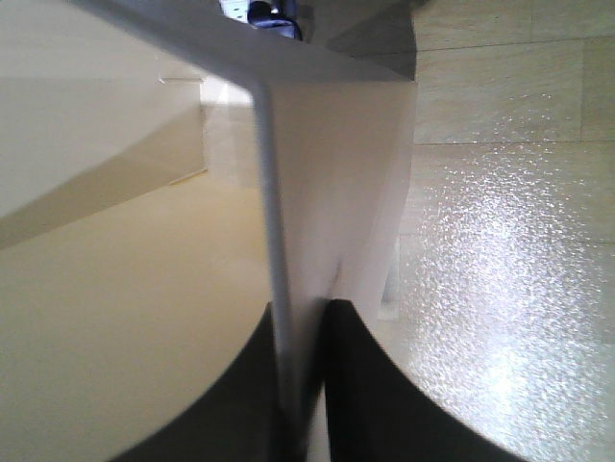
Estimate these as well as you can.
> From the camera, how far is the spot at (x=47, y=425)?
21.5 cm
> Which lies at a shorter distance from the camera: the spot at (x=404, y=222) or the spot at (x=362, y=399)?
The spot at (x=362, y=399)
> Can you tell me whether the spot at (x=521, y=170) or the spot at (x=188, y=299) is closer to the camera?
The spot at (x=188, y=299)
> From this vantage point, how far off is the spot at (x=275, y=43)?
15.7 cm
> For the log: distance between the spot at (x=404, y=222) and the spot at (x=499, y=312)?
17.3 cm
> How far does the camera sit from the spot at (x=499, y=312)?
64.7 cm
